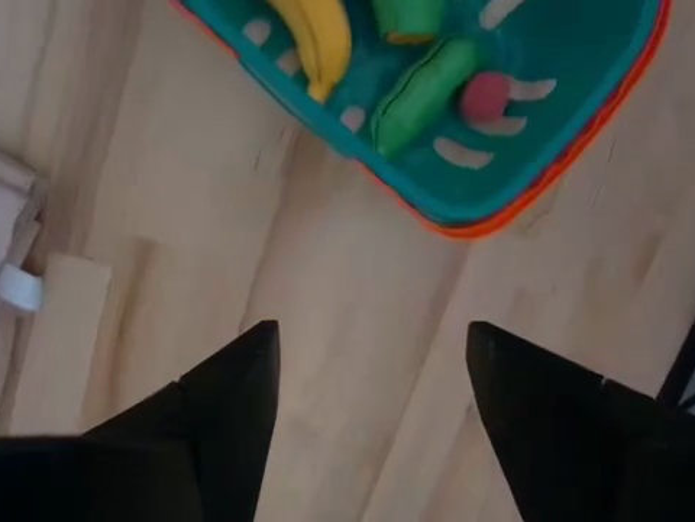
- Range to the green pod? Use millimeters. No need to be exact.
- 286 millimetres
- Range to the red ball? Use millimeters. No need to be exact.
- 289 millimetres
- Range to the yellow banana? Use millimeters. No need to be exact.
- 266 millimetres
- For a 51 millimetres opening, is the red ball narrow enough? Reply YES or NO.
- YES
